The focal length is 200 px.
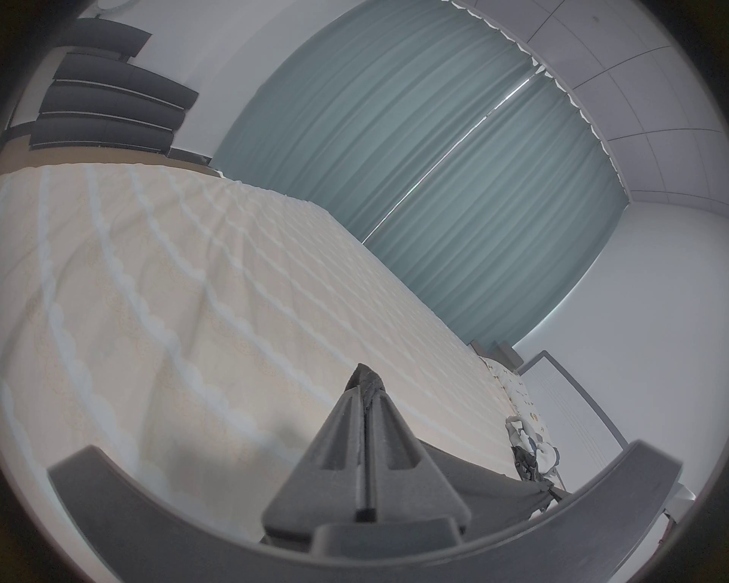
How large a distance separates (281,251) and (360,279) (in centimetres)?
27.8

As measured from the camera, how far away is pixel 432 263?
1.457 metres

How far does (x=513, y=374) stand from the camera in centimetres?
123.2

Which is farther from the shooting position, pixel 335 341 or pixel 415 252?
pixel 415 252

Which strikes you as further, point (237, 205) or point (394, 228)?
point (394, 228)

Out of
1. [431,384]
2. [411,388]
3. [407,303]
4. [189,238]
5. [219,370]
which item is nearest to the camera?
[219,370]

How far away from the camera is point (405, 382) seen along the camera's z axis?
34.8 centimetres

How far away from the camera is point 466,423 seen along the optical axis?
385 millimetres

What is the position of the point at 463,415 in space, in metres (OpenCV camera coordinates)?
(0.242, 0.304, 0.403)

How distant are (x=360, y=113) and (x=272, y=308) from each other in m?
1.647

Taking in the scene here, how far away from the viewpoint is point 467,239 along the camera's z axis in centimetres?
135.9

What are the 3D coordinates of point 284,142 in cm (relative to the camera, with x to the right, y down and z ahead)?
(-65.4, -122.1, 130.9)

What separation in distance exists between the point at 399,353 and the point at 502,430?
0.569 m

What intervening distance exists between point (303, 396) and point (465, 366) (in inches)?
32.10

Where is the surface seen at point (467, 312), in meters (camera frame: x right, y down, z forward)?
(0.870, 0.178, 1.545)

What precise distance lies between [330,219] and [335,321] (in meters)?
0.797

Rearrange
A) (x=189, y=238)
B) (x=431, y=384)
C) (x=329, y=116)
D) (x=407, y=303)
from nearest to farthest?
(x=189, y=238) < (x=431, y=384) < (x=407, y=303) < (x=329, y=116)

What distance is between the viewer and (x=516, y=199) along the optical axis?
119.0 cm

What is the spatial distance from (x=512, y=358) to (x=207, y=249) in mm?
2083

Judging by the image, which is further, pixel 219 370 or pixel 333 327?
pixel 333 327

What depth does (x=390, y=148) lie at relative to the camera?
1230mm

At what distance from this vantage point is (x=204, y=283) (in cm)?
18.1

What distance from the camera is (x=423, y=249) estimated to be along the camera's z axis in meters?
1.432
